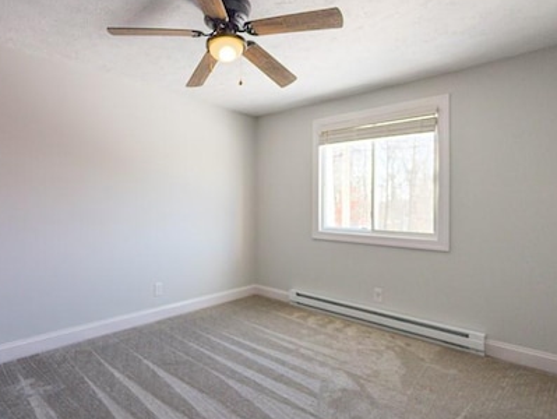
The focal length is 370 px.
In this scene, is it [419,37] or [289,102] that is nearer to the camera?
[419,37]

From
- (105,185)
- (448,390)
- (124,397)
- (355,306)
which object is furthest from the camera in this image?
(355,306)

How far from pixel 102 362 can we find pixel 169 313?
1116 mm

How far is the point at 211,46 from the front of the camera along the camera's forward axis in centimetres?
195

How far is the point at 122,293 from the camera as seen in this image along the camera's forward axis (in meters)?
3.36

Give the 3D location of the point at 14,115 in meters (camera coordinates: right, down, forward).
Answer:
(-2.06, -0.73, 2.55)

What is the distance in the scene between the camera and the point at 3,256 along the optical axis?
254 centimetres

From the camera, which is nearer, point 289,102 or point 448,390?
point 448,390

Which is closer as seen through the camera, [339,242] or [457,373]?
[457,373]

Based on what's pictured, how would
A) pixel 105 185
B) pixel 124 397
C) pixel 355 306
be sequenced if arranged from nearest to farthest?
1. pixel 124 397
2. pixel 105 185
3. pixel 355 306

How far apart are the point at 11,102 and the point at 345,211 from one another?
336 cm

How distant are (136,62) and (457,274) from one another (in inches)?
129

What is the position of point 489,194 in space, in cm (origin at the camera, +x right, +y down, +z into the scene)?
(168, -14, 330)

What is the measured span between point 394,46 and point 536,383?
2537 mm

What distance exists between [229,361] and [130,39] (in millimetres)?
2502

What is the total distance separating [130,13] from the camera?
212 cm

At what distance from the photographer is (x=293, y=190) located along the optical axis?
4.53 meters

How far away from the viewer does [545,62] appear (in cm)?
303

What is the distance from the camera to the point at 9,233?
8.43 feet

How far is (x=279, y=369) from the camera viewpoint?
109 inches

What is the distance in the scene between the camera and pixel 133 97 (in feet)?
11.0

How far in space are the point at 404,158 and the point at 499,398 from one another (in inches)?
81.1

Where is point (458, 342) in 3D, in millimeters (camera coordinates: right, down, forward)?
(1434, 1077, 3365)
